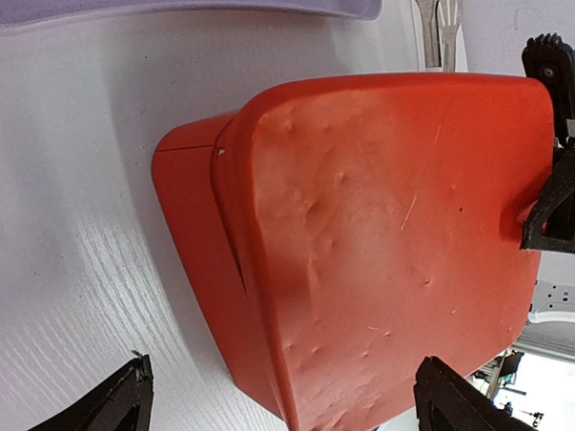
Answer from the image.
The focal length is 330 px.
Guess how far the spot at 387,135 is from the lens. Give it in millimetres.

approximately 103 millimetres

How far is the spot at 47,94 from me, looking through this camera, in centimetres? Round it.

approximately 10 centimetres

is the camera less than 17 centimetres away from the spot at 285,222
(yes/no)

yes

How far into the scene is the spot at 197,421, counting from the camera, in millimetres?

approximately 172 millimetres

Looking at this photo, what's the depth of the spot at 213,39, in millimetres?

approximately 150 millimetres

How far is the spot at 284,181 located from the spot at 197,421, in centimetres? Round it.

approximately 17 centimetres

